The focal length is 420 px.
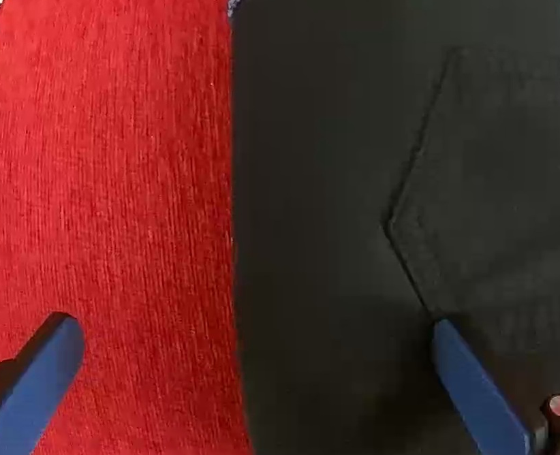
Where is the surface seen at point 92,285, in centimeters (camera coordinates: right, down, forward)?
(-7.0, 2.3, 14.6)

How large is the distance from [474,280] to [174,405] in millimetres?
112

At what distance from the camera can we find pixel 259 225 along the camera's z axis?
0.366 feet

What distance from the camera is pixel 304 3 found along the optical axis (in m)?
0.11

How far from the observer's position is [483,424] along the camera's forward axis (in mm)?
79

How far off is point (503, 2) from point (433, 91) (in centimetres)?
5.0

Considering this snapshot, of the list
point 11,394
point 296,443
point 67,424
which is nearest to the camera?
point 11,394

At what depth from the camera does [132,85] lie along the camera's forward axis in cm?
16.0

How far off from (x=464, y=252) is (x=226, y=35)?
0.13 metres

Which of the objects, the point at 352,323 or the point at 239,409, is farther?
the point at 239,409

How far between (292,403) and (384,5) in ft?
0.37

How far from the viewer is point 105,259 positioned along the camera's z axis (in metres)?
0.15

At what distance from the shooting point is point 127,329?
5.75 inches

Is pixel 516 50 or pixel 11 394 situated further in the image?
pixel 516 50

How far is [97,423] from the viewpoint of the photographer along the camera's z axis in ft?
0.46

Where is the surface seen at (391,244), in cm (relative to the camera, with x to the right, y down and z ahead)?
(2.9, 0.5, 10.5)

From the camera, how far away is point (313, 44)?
109mm

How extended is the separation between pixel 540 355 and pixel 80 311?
6.27 inches

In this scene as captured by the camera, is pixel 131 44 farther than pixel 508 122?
Yes

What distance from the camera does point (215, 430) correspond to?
146mm

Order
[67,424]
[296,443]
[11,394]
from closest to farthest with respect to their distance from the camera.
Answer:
[11,394] → [296,443] → [67,424]

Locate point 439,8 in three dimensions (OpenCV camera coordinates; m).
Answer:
(0.050, -0.066, 0.109)

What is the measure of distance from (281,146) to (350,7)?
46mm
